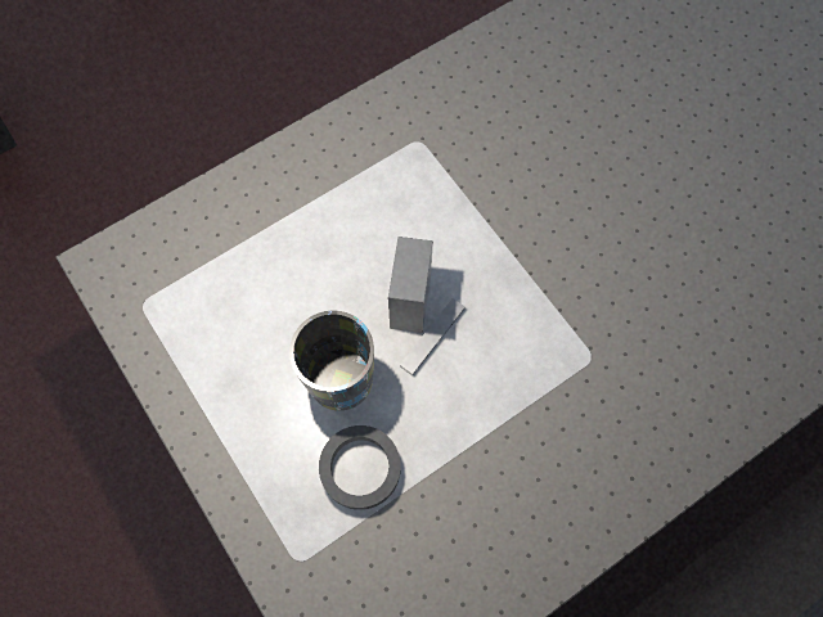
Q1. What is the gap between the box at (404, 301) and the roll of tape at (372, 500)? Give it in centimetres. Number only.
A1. 14.7

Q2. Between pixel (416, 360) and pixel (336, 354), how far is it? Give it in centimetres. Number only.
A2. 11.1

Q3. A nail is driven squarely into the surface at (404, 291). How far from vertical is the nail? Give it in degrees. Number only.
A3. 0

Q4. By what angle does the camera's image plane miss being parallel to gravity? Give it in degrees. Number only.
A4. 69

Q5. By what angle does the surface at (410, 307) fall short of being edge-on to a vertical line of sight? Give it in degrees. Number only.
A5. 0

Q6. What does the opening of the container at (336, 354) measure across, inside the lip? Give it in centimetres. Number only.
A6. 9.4

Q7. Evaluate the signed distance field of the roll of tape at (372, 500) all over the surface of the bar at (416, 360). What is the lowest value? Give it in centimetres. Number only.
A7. 9.2

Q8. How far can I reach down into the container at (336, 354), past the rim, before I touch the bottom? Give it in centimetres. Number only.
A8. 12.4

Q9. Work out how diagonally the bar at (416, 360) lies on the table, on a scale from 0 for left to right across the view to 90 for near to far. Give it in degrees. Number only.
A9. 53

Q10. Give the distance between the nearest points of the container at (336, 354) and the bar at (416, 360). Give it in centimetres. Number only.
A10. 3.8

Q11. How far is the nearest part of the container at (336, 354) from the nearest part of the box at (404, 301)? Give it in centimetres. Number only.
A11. 4.9

